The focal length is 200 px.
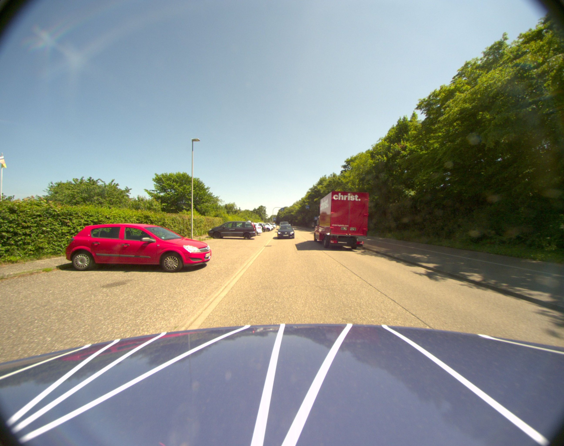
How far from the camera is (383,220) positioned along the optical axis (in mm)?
20733

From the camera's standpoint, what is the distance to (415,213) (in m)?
15.7

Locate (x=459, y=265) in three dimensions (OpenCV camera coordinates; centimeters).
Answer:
(723, 162, 809)

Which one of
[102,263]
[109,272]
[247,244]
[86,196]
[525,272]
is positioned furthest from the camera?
[86,196]

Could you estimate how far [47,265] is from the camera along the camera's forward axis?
266 inches

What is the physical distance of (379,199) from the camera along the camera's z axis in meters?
20.1

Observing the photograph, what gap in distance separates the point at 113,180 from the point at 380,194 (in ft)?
96.9

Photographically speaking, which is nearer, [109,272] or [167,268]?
[167,268]

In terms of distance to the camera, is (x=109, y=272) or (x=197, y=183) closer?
(x=109, y=272)

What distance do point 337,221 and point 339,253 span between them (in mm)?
2318

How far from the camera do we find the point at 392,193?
17983 millimetres

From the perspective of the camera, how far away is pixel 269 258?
971 cm

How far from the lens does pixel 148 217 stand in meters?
12.0

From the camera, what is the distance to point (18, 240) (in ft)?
21.0

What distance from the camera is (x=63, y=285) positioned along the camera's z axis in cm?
512

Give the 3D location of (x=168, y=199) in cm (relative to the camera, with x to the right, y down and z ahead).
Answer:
(-1700, -387, 2942)

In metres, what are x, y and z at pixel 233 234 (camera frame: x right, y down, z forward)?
(-4.66, 0.85, 18.70)

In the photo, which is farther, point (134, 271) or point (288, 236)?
point (288, 236)

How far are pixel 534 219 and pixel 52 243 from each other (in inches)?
781

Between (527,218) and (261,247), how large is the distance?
1449 cm

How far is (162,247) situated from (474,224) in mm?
16497

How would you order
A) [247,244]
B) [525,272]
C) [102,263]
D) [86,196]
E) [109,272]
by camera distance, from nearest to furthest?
[102,263], [109,272], [525,272], [247,244], [86,196]

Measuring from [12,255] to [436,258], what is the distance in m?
16.4
